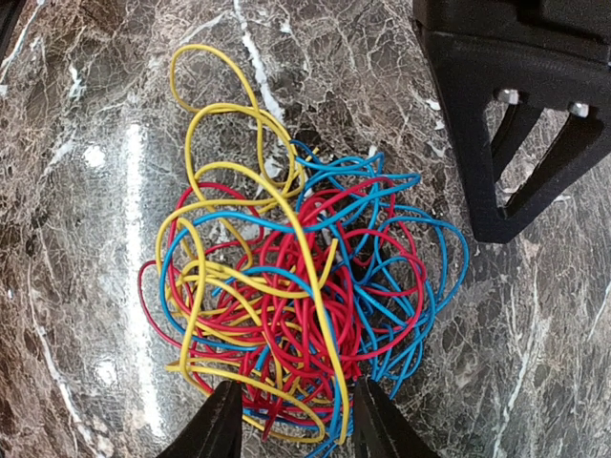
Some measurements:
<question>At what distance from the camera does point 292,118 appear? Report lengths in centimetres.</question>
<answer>16.5 centimetres</answer>
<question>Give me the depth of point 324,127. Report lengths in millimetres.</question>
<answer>166 millimetres</answer>
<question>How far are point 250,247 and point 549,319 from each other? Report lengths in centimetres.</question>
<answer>19.3 centimetres</answer>
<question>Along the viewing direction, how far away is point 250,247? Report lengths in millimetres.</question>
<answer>154 millimetres</answer>
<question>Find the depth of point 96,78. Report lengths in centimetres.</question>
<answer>16.0 centimetres</answer>
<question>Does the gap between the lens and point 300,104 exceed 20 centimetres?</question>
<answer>no</answer>
